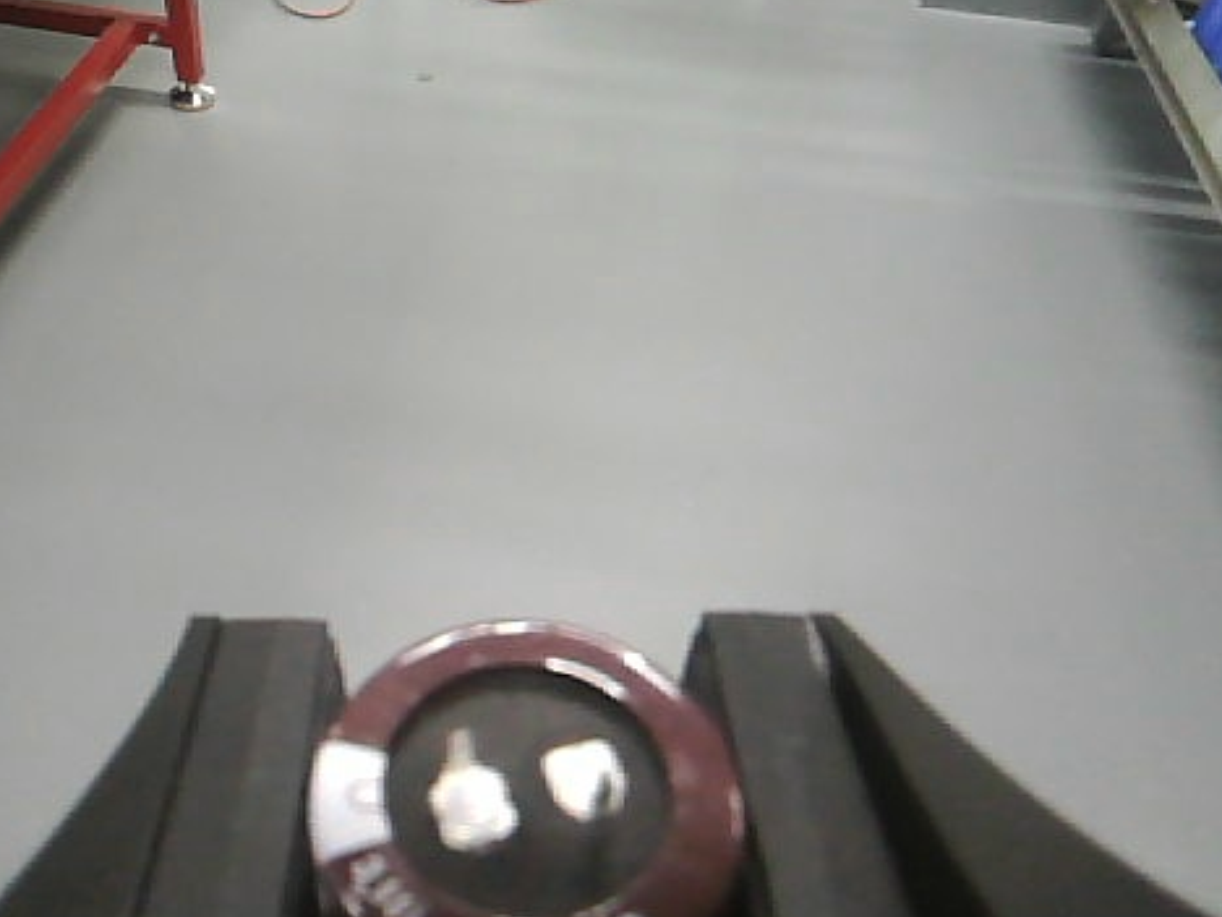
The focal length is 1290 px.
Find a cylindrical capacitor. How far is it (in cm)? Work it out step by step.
Position in the image: (526, 813)
Edge pixels: (312, 825), (742, 825)
Size in pixels = 742 - 312 = 430 px
True size ≈ 3.3 cm
Distance from the camera = focal length * true size / size in pixels = 1290 * 3.3 / 430 = 9.9 cm
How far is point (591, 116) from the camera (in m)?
2.394
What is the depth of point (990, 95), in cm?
254.6
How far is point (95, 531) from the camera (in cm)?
149.0
